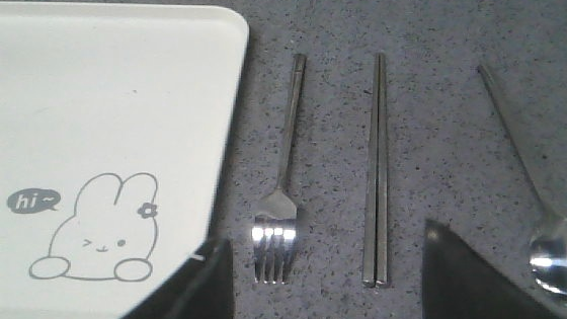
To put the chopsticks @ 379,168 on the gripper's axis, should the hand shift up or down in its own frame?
Down.

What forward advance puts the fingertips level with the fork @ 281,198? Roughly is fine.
167 mm.

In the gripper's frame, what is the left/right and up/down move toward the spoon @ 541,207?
127 mm to the right, then 74 mm down.

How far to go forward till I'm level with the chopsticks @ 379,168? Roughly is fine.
192 mm.

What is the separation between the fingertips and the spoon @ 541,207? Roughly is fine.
223 mm.

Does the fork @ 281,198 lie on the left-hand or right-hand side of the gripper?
Left.

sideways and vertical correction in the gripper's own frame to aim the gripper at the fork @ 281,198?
27 mm to the left, then 69 mm down.

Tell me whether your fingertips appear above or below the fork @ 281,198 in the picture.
Below.

